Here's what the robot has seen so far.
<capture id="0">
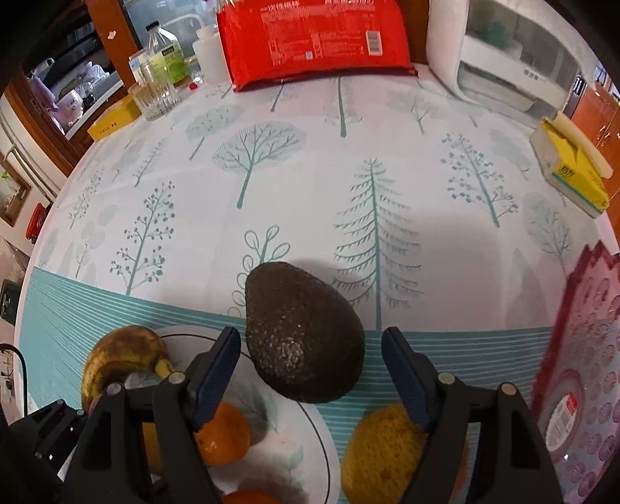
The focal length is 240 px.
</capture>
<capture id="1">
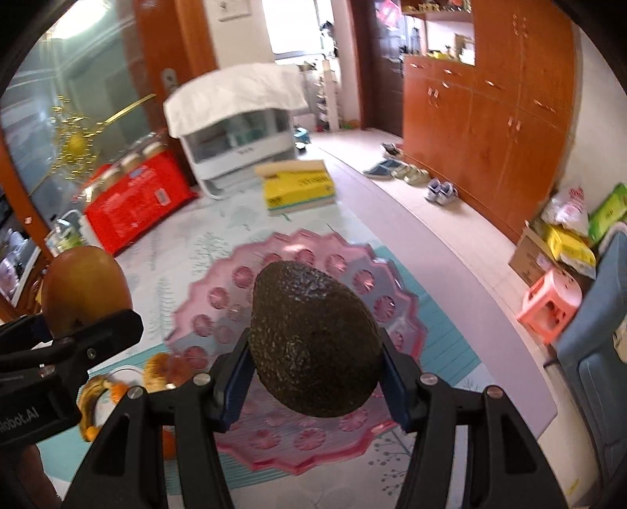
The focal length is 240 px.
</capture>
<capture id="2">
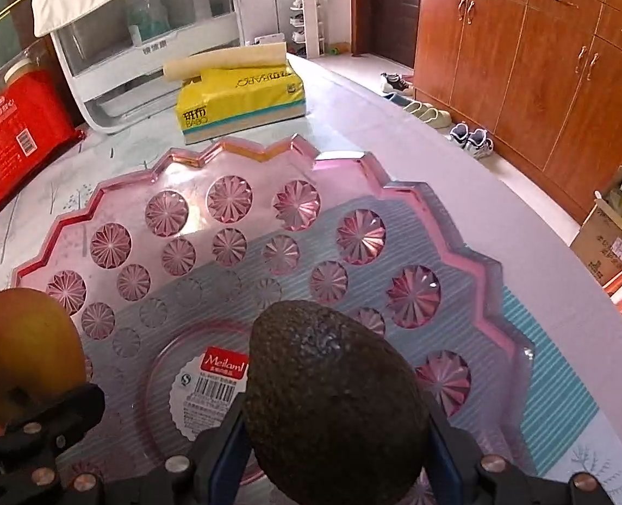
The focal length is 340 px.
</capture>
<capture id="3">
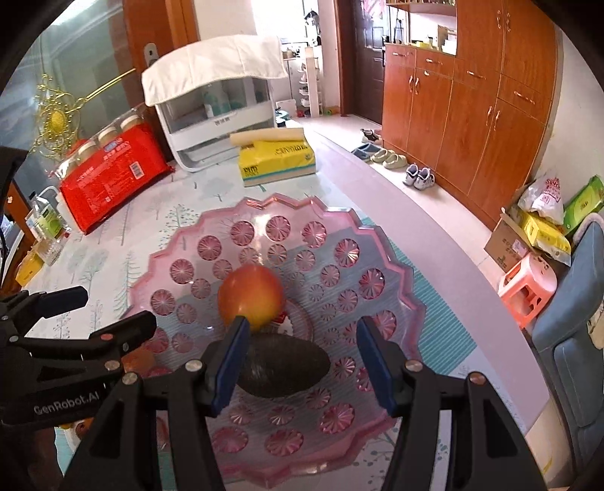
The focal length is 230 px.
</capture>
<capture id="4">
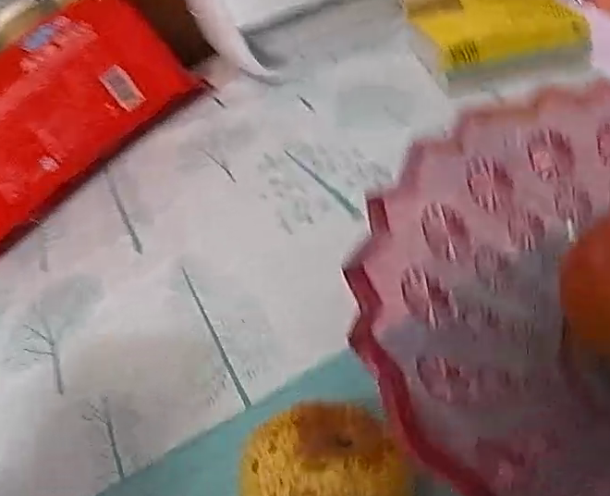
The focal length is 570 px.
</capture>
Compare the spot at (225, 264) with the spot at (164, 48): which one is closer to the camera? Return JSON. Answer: {"answer": "spot at (225, 264)"}
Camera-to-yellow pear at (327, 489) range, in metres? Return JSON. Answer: {"answer_m": 0.176}
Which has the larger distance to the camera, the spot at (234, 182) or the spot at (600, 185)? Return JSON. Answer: {"answer": "spot at (234, 182)"}
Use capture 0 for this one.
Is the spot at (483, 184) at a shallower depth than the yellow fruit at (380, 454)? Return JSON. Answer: {"answer": false}
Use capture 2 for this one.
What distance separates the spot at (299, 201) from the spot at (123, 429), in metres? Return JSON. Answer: {"answer_m": 0.167}
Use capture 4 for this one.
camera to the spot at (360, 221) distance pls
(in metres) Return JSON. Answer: {"answer_m": 0.359}
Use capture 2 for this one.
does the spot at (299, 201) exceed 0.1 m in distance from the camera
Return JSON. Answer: {"answer": true}
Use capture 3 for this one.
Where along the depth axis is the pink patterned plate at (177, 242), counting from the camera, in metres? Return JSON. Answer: {"answer_m": 0.237}
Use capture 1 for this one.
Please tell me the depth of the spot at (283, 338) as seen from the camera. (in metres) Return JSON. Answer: {"answer_m": 0.083}
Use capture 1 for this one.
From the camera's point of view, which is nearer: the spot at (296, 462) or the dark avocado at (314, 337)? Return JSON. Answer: {"answer": "dark avocado at (314, 337)"}
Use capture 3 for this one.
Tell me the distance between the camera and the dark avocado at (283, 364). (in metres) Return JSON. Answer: {"answer_m": 0.162}
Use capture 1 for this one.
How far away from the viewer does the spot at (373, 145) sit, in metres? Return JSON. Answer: {"answer_m": 2.394}
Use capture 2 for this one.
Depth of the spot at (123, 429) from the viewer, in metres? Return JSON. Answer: {"answer_m": 0.148}
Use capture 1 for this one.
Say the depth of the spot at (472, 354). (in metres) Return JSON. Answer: {"answer_m": 0.236}
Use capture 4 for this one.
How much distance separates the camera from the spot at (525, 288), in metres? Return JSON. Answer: {"answer_m": 0.265}
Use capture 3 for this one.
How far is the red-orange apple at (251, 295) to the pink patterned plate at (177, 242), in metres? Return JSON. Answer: {"answer_m": 0.122}
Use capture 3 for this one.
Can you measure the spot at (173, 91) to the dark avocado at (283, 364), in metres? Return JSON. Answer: {"answer_m": 0.473}
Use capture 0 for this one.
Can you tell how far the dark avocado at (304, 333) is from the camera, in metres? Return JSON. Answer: {"answer_m": 0.093}
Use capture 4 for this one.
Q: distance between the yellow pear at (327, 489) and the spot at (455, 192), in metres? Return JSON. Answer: {"answer_m": 0.162}
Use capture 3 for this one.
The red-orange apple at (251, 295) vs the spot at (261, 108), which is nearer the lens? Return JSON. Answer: {"answer": "red-orange apple at (251, 295)"}
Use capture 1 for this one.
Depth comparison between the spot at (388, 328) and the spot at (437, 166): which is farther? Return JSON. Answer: {"answer": "spot at (437, 166)"}
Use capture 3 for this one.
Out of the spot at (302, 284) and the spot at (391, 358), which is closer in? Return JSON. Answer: {"answer": "spot at (391, 358)"}
